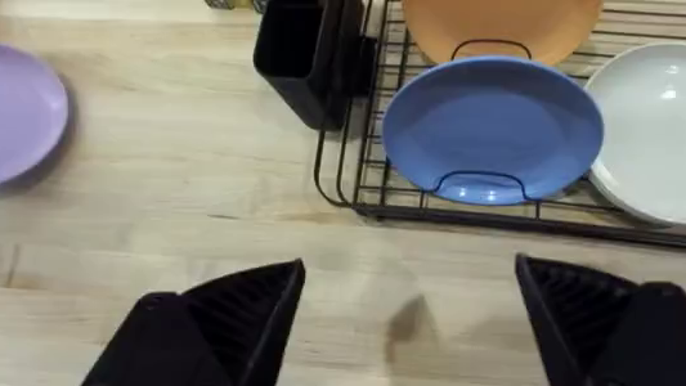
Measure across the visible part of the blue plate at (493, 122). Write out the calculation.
Actual size ~ 17.2 cm
Edge pixels: (382, 130), (602, 130)
Apparent size = 602 - 382 = 220 px
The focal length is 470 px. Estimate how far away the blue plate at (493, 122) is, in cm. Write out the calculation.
Distance from the camera = focal length * actual size / apparent size = 470 * 17.2 / 220 = 36.7 cm
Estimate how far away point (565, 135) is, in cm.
38.7
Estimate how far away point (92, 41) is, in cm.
55.3
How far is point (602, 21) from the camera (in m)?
0.51
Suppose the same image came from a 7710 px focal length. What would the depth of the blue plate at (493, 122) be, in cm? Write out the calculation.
Distance from the camera = focal length * actual size / apparent size = 7710 * 17.2 / 220 = 602.8 cm
